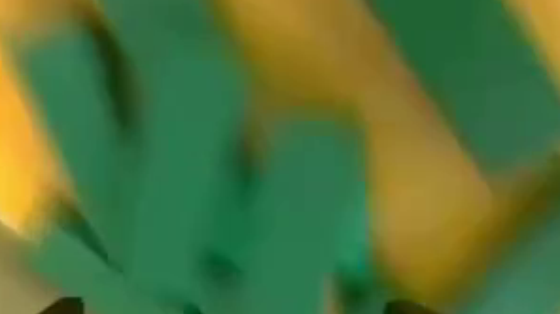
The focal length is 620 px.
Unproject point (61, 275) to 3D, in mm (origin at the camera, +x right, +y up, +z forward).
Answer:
(-75, -40, 200)

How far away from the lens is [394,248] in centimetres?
19.0

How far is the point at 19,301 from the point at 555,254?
16.3 cm

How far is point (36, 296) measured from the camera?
0.197 metres

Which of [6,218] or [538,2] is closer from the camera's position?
[538,2]

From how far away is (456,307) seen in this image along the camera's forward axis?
0.637 feet

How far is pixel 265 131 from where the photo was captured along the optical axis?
6.96 inches

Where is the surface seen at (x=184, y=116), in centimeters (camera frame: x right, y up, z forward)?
(-2.6, 1.1, 16.3)

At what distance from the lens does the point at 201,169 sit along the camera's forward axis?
0.560 ft

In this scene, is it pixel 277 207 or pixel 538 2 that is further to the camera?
pixel 277 207

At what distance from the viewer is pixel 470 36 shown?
0.151 m

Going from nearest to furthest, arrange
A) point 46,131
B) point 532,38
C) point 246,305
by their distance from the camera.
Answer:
point 532,38 → point 46,131 → point 246,305

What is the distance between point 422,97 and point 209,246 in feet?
0.239

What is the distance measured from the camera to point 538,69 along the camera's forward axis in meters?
0.152

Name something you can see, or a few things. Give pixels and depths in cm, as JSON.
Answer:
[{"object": "green blocks", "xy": [184, 127], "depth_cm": 16.5}]

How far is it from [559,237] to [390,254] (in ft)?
0.148

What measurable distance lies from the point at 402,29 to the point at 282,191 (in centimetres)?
5.3

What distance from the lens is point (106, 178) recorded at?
7.01 inches
